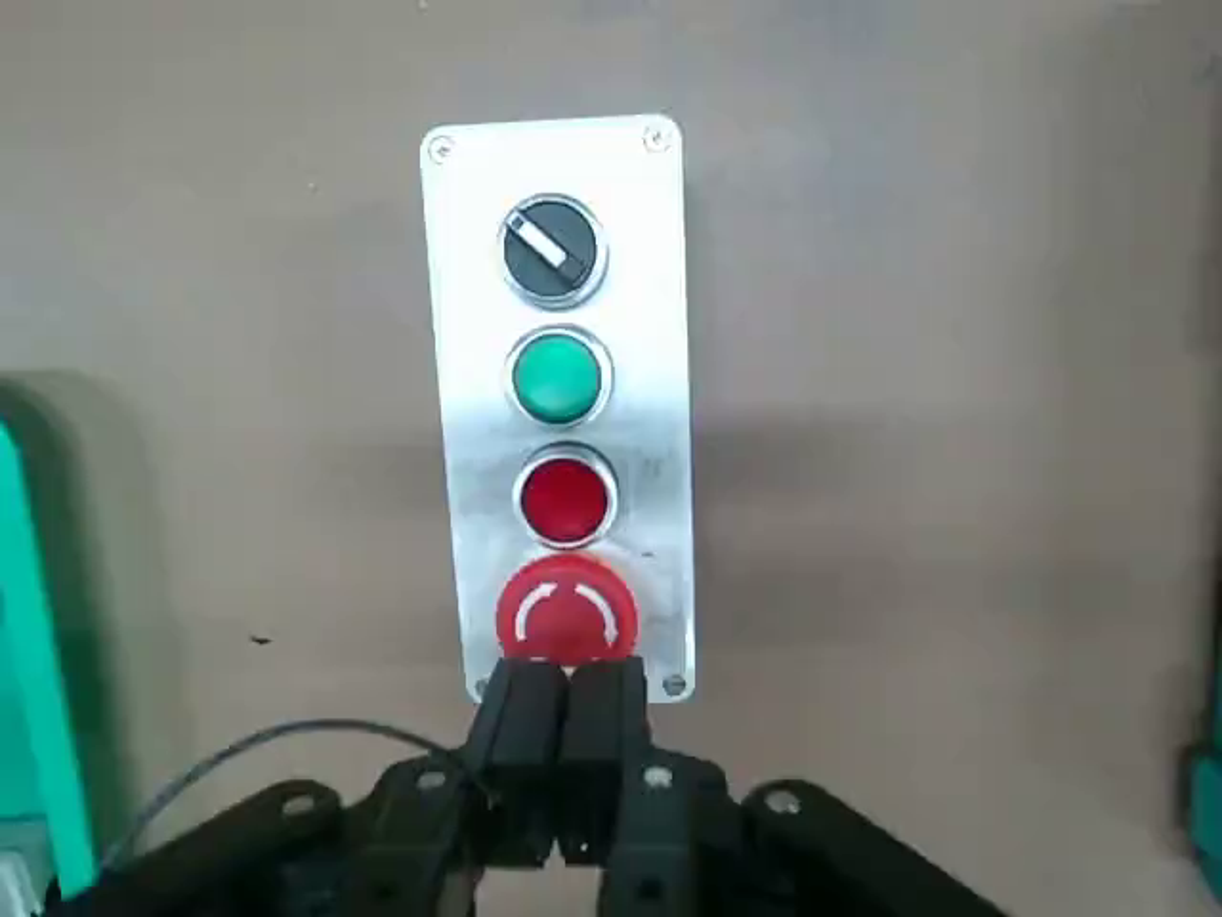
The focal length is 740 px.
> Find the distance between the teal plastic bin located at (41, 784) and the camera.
286 millimetres.
